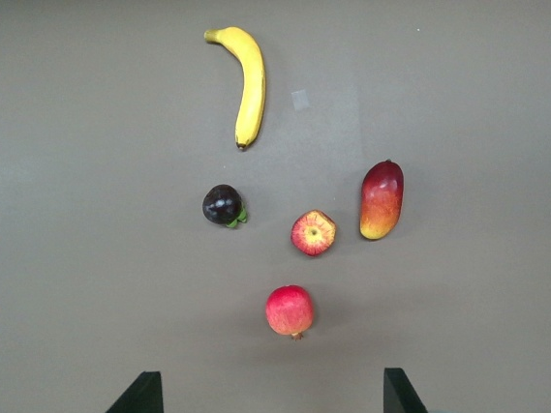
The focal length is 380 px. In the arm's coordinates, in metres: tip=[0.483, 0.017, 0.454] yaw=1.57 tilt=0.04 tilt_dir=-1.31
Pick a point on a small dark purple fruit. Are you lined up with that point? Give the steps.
Small dark purple fruit: pixel (224, 207)
Spot straight below the gripper: (303, 251)
Offset right in the picture: about -0.120 m
Offset up in the picture: about 0.068 m
Picture right, in the arm's axes = (cos(yaw), sin(yaw)) = (cos(1.57), sin(1.57)) = (0.001, 1.000)
Picture up, in the arm's axes = (-sin(yaw), cos(yaw)) = (-1.000, 0.001)
Move = offset right * picture right + offset up * picture up = -0.120 * (0.001, 1.000) + 0.068 * (-1.000, 0.001) = (-0.068, -0.120) m
New position = tip + move = (0.483, 0.017) + (-0.068, -0.120) = (0.415, -0.103) m
Length of the move = sqrt((-0.068)^2 + (-0.120)^2) = 0.138 m
Lined up (within 0.02 m)? 0.138 >= 0.02, so no
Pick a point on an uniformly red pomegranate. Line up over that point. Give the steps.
Uniformly red pomegranate: pixel (289, 304)
Spot straight below the gripper: (303, 251)
Offset right in the picture: about -0.025 m
Offset up in the picture: about -0.081 m
Picture right, in the arm's axes = (cos(yaw), sin(yaw)) = (cos(1.57), sin(1.57)) = (0.001, 1.000)
Picture up, in the arm's axes = (-sin(yaw), cos(yaw)) = (-1.000, 0.001)
Move = offset right * picture right + offset up * picture up = -0.025 * (0.001, 1.000) + (-0.081) * (-1.000, 0.001) = (0.081, -0.025) m
New position = tip + move = (0.483, 0.017) + (0.081, -0.025) = (0.564, -0.008) m
Length of the move = sqrt(0.081^2 + (-0.025)^2) = 0.085 m
Lined up already (within 0.02 m)? 0.085 >= 0.02, so no
